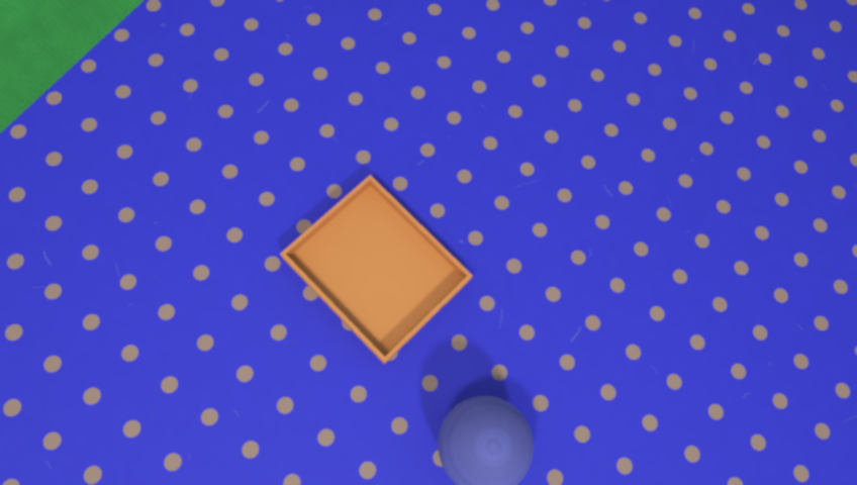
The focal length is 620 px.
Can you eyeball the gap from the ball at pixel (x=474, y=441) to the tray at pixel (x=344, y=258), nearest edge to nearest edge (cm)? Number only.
3.6
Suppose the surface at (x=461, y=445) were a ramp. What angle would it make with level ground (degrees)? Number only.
38
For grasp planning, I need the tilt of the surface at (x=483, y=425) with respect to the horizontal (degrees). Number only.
25
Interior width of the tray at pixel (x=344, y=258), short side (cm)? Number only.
5.3
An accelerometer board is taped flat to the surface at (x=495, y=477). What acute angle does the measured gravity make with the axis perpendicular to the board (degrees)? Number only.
36
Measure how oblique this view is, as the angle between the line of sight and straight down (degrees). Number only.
16
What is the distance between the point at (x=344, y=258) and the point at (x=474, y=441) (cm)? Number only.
10.6
